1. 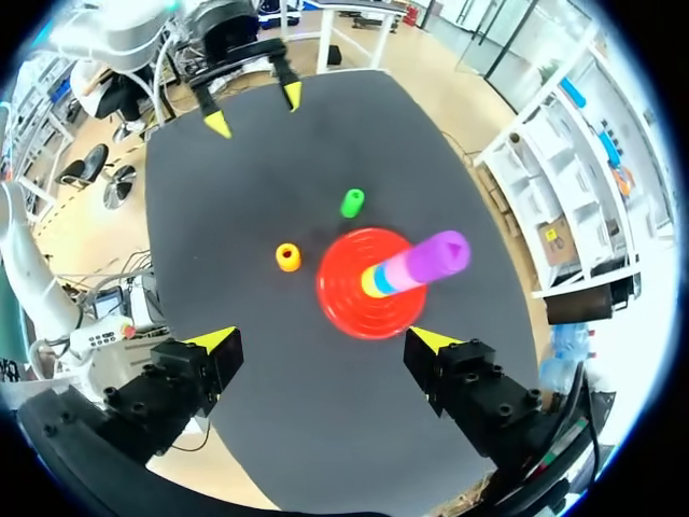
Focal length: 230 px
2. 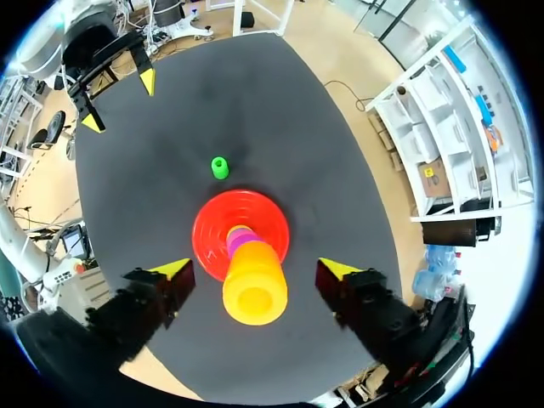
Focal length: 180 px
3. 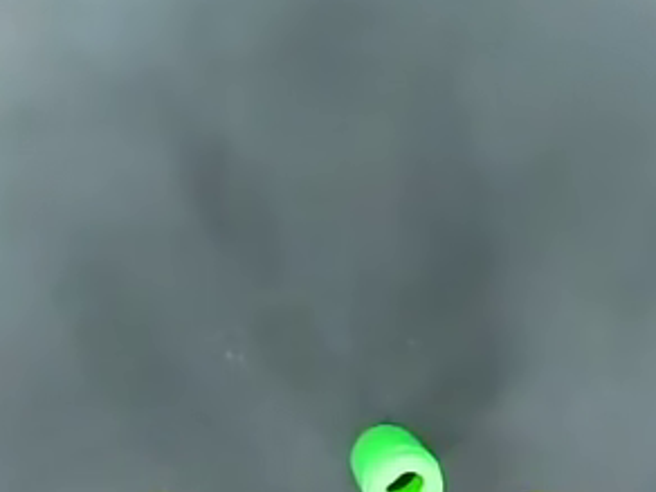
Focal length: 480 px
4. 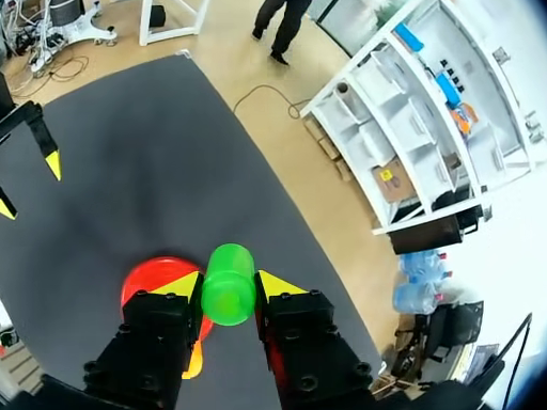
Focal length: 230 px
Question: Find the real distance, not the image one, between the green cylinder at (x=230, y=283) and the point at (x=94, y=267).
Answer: I get 35.9cm.

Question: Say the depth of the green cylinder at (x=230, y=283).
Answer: It's 9.1cm away.

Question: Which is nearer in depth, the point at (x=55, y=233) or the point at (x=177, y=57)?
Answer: The point at (x=55, y=233), by the look of it.

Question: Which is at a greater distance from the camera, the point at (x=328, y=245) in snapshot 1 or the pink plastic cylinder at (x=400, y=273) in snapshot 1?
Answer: My answer is the point at (x=328, y=245) in snapshot 1.

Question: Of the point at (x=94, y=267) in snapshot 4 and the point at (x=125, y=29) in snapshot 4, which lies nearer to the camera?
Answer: That's the point at (x=94, y=267) in snapshot 4.

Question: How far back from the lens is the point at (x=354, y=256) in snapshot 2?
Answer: Looks like 34.1cm.

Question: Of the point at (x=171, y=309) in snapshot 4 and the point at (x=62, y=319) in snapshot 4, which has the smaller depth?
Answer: The point at (x=171, y=309) in snapshot 4 is closest.

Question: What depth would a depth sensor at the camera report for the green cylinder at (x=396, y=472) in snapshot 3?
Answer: Maybe 12.1cm.

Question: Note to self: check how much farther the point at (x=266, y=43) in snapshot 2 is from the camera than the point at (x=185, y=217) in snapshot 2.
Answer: I'd say 7.0cm.

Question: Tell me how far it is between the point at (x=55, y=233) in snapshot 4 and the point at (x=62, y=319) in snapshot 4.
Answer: About 16.6cm, straight-line.

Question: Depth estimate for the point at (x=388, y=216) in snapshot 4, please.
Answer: 154.3cm.

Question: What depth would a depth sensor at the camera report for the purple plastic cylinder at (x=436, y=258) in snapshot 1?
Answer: The purple plastic cylinder at (x=436, y=258) in snapshot 1 sits about 15.5cm away.

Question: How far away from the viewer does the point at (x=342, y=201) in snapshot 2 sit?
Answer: It's about 35.0cm away.

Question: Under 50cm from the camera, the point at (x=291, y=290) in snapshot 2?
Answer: yes

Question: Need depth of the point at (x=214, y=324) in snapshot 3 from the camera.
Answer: About 18.7cm.

